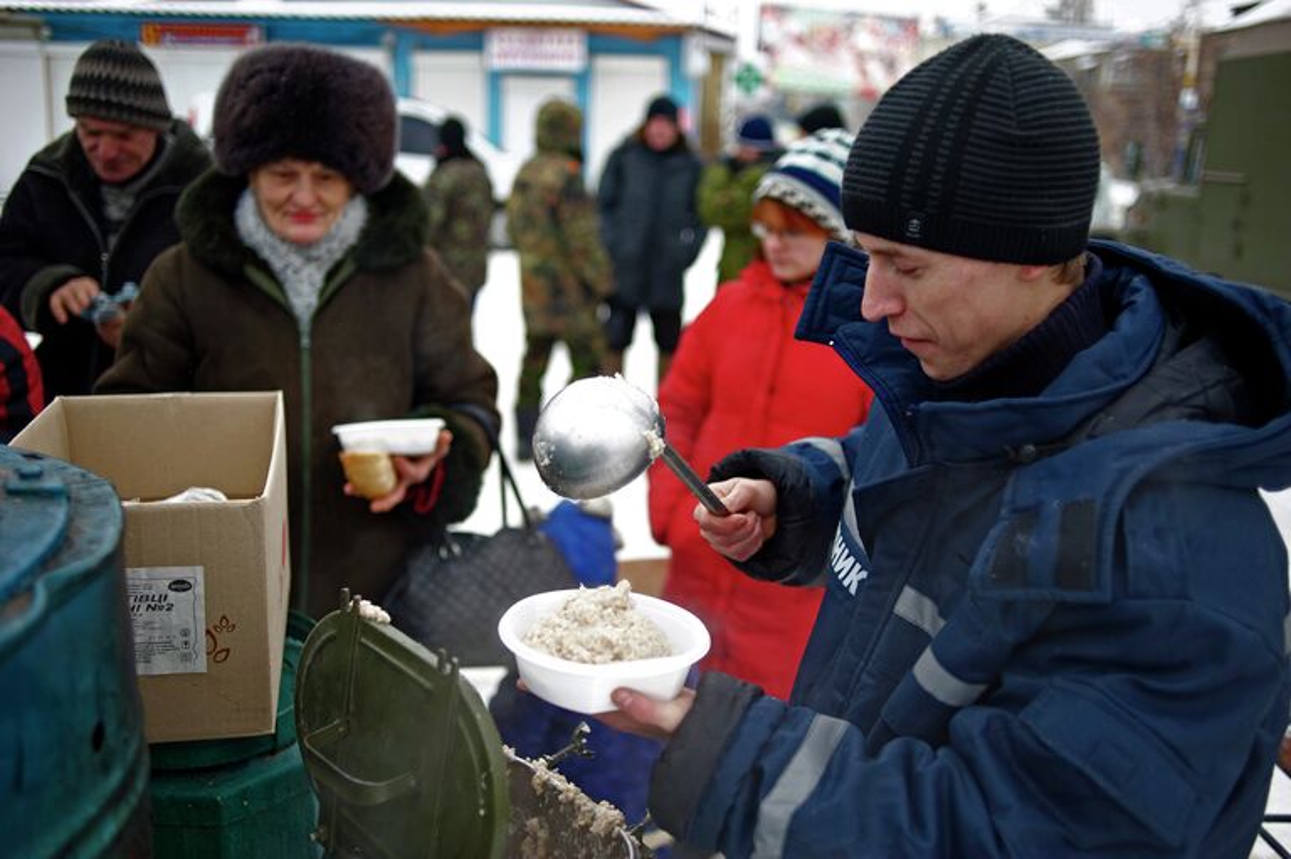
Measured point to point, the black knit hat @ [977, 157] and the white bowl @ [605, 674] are 0.54 metres apart.
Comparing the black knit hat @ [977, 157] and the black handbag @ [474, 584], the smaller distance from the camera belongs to the black knit hat.
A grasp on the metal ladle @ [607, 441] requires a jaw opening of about 0.11 metres.
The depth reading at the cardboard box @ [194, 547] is 1.58 metres.
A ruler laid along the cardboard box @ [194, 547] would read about 0.34 metres.
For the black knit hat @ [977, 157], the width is 0.22 metres.
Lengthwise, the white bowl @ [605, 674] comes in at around 0.17 metres.
